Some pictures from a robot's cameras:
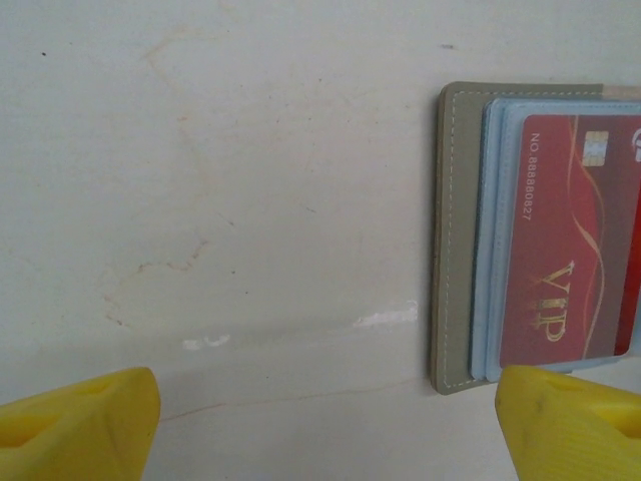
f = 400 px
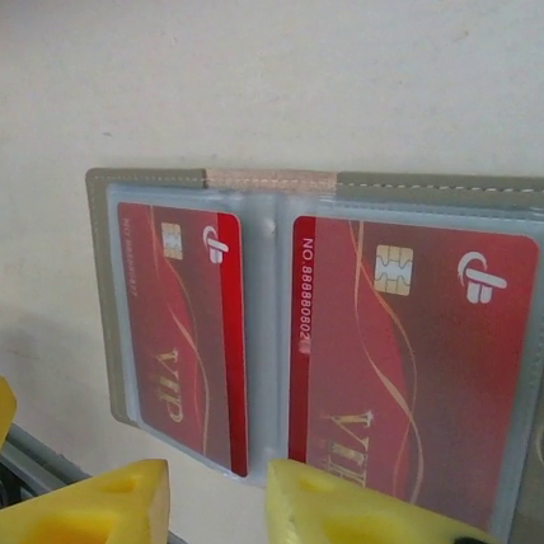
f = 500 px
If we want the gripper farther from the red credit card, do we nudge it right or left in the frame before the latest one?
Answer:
left
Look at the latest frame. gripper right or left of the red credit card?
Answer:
right
